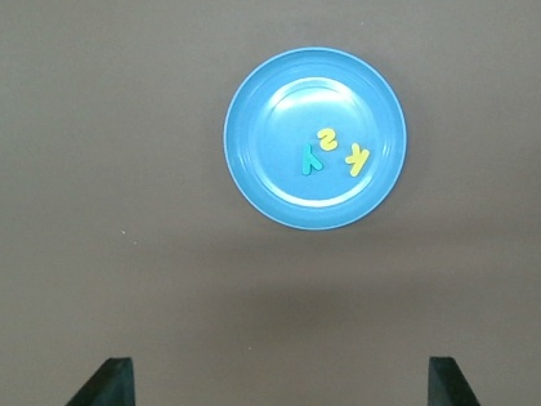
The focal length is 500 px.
Input: Point (32,299) is how far from the camera?
A. 124.0 cm B. 32.1 cm C. 63.1 cm
Output: C.
Input: Point (540,276) is how far from the camera?
A. 27.1 cm B. 112.9 cm C. 55.3 cm D. 13.3 cm
Output: C.
Input: Point (187,99) is how far from the camera?
A. 114.3 cm B. 228.5 cm C. 57.2 cm D. 456.9 cm
Output: C.
Input: Point (241,72) is how far from the camera?
A. 84.5 cm B. 127.6 cm C. 56.0 cm
Output: C.
